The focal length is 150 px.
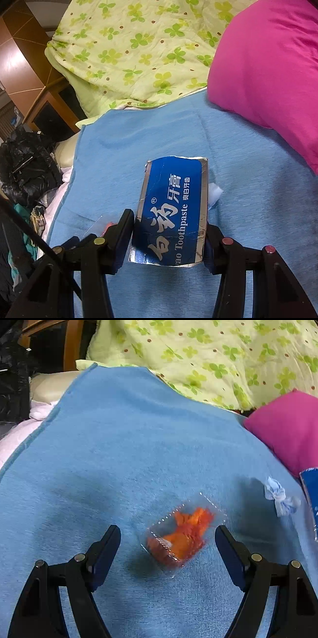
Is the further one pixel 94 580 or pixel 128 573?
pixel 128 573

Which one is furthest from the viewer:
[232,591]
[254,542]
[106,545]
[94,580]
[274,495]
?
[274,495]

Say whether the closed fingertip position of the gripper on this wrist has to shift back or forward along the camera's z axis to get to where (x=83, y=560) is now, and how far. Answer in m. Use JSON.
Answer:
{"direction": "back", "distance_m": 0.061}

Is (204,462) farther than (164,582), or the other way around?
(204,462)

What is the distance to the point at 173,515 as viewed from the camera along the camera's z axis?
0.547 feet

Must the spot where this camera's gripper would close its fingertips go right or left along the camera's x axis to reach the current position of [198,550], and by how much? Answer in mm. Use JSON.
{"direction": "right", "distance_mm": 35}

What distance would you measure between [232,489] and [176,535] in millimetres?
125

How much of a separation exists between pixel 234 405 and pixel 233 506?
2.129 feet

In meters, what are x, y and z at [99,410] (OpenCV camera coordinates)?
(-0.141, -0.164, 0.310)

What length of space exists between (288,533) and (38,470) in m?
0.401

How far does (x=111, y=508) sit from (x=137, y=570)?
0.073 m

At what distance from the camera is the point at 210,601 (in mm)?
105

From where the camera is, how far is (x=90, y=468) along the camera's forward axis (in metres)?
0.191

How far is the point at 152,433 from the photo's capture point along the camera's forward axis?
27.0cm

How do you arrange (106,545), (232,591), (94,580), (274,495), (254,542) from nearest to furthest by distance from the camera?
(94,580) → (106,545) → (232,591) → (254,542) → (274,495)

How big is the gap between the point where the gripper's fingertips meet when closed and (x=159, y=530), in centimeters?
2.6

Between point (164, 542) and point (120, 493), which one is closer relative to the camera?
point (164, 542)

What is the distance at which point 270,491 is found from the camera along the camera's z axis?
0.193 metres

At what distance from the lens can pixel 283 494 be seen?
18.0cm

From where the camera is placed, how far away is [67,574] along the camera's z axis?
0.053 meters

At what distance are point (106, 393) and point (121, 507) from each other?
1.064ft

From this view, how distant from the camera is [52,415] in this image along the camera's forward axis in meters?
0.275

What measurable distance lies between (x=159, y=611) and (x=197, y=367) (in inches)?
32.59

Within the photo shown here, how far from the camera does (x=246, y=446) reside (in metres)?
0.304

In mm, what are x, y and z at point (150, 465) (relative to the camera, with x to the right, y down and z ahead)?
(-12, -20, 213)

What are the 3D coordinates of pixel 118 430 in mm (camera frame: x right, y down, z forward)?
(-75, -91, 262)

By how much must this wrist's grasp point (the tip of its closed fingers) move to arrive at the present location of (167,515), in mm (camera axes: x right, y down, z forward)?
(3, -2, 39)
